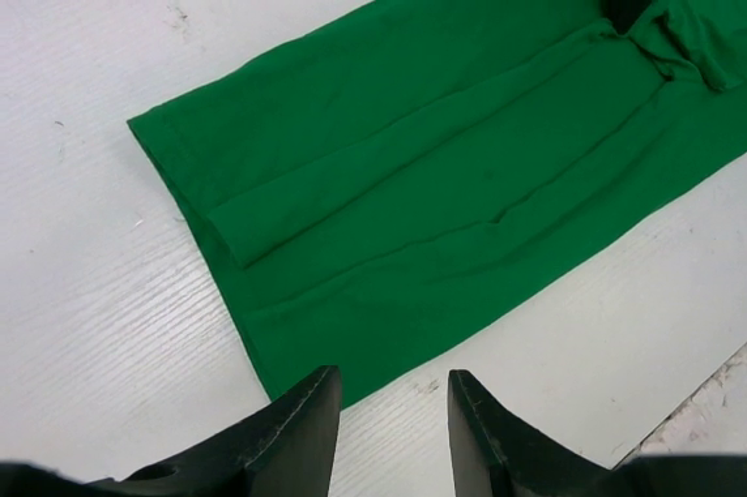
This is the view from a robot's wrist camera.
Query: camera to the green cloth @ (396, 175) distance pls
(in metres) No need to be exact. Number only.
Result: 0.34
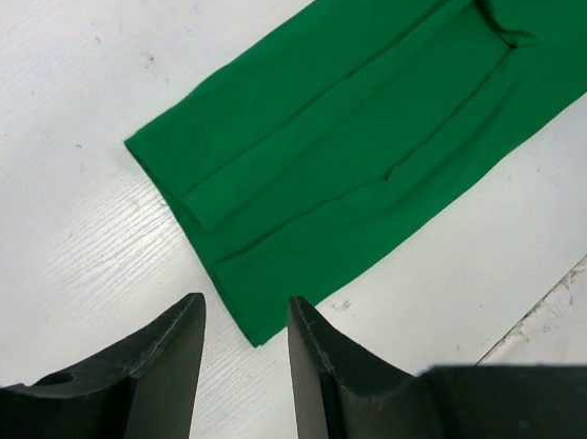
Query: camera to the cloth @ (325, 144) distance pls
(in metres) No need to be exact. Number only.
Result: 0.37
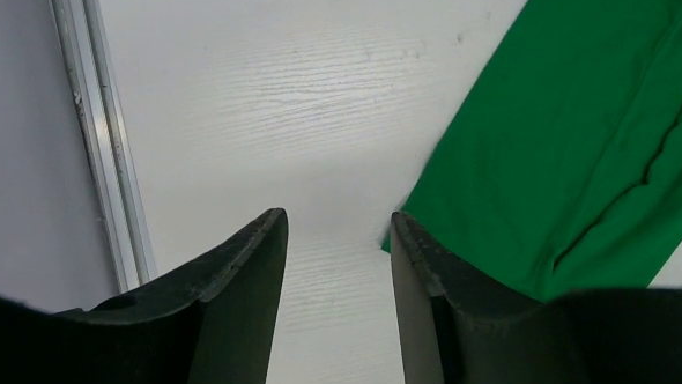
Query: camera to the green cloth @ (582, 156) distance pls
(in metres) No need to be exact. Number only.
Result: 0.37
